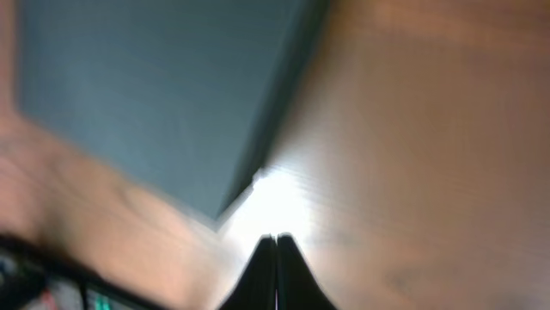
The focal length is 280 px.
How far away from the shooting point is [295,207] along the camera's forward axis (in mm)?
285

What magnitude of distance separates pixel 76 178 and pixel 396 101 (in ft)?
1.348

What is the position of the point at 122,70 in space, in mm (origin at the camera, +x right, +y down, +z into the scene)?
(-107, -60, 198)

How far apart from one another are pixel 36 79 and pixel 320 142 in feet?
0.815

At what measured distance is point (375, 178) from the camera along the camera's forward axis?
0.820 ft

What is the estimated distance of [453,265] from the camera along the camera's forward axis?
25.1cm

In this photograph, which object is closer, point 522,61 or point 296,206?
point 522,61

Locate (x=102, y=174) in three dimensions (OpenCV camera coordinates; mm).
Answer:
(-222, 27, 362)

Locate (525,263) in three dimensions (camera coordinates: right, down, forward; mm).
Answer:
(211, 91, 231)

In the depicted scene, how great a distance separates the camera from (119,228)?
384 millimetres

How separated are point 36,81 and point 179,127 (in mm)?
142

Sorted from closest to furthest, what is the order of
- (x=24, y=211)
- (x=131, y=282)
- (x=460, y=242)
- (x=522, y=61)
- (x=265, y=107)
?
(x=265, y=107), (x=522, y=61), (x=460, y=242), (x=131, y=282), (x=24, y=211)

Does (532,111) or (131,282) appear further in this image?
(131,282)

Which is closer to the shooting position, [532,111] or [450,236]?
[532,111]

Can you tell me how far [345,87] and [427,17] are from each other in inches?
2.98

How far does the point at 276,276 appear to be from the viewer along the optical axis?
70 millimetres

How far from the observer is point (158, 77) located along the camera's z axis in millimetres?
190

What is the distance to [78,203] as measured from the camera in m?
0.397

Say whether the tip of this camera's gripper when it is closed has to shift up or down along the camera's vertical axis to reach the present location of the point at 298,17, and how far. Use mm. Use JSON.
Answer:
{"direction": "up", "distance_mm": 109}

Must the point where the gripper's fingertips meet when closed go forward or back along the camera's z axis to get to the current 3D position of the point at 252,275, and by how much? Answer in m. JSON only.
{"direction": "back", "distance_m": 0.030}

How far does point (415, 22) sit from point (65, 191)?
18.61 inches

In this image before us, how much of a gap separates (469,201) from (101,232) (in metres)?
0.450

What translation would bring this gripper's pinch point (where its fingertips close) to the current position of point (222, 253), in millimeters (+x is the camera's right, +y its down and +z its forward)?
(-61, 85, 241)

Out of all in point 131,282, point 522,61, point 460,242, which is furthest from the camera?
point 131,282

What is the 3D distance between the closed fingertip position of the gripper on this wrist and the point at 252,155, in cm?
10.4

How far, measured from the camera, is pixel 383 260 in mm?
271

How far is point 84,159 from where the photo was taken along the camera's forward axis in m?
0.364
